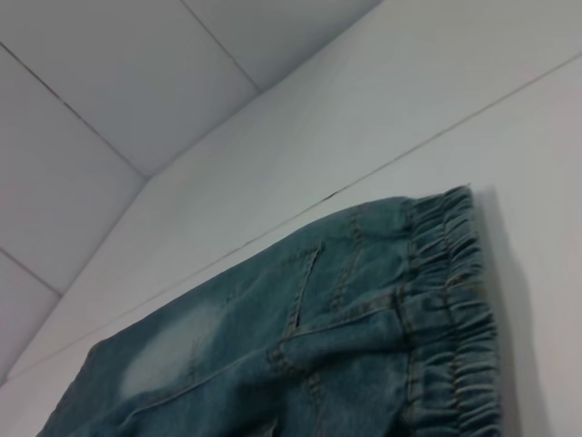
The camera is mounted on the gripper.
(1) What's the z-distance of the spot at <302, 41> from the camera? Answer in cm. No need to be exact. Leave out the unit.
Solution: 100
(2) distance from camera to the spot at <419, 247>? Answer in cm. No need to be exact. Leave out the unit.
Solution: 31
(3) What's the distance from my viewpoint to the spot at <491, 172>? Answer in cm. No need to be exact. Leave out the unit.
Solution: 36
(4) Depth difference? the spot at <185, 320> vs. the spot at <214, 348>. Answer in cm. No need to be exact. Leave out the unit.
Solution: 10
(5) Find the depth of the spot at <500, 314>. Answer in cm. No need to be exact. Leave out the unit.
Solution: 27
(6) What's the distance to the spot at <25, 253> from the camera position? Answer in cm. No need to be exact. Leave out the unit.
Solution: 103
